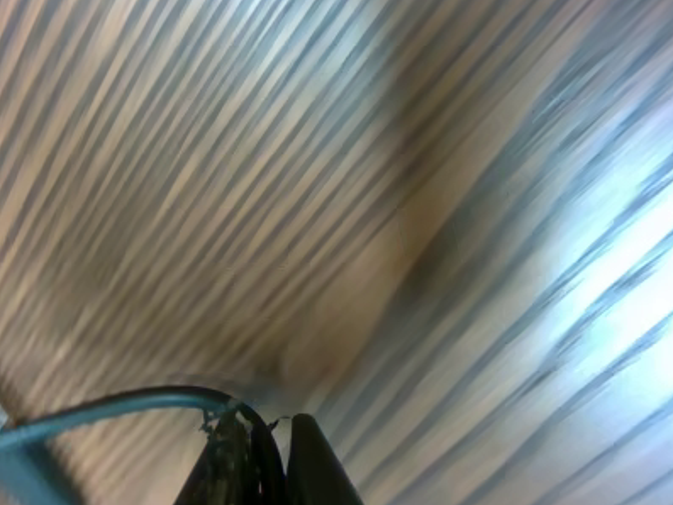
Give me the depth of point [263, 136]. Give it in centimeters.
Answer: Approximately 8.5 cm.
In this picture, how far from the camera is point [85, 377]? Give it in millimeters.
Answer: About 113 mm.
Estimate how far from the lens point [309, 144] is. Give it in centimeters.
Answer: 8.4 cm or so.
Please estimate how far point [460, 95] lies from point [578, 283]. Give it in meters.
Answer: Somewhere around 0.034 m.
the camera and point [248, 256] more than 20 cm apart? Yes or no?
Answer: no
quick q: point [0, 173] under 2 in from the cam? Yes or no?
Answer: no
